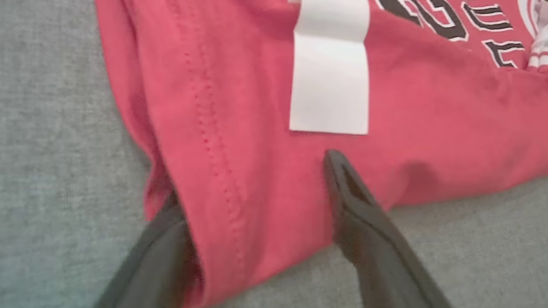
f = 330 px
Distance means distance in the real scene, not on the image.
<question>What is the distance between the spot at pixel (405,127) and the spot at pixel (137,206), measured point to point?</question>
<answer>about 107 millimetres</answer>
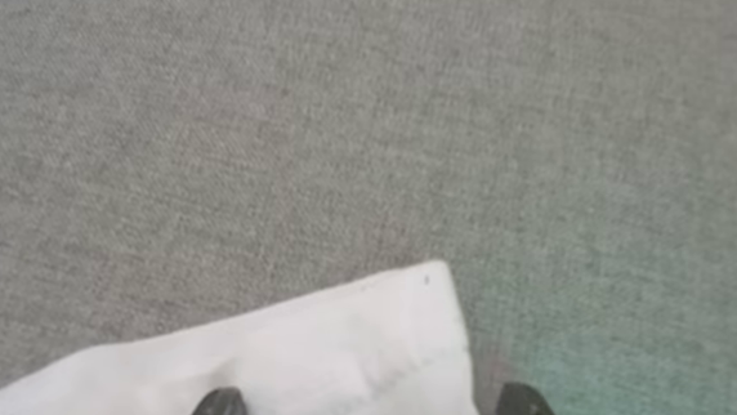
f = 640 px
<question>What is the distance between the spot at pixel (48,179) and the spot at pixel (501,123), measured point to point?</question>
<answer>about 83 millimetres</answer>
